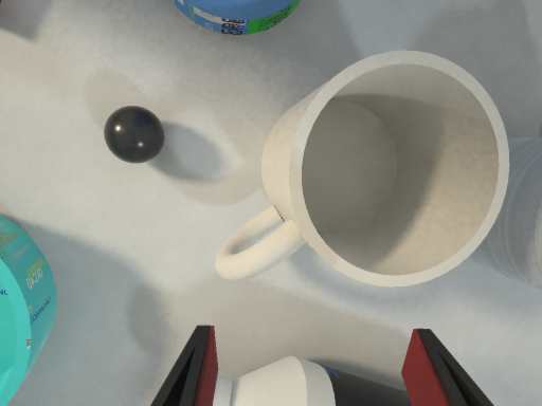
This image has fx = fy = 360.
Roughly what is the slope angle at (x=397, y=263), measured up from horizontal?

90 degrees

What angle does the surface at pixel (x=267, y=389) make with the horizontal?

74 degrees

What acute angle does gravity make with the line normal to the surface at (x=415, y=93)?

89 degrees

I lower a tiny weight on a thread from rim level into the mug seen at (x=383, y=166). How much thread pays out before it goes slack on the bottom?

7 cm

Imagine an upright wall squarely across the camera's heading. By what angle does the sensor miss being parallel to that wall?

79 degrees

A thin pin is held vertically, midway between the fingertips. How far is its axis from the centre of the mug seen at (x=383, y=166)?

6 cm

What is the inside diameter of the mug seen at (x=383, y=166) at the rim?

7 cm

